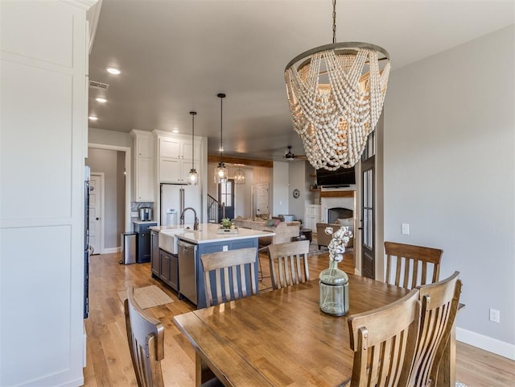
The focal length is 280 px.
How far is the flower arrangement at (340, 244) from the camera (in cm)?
163.6
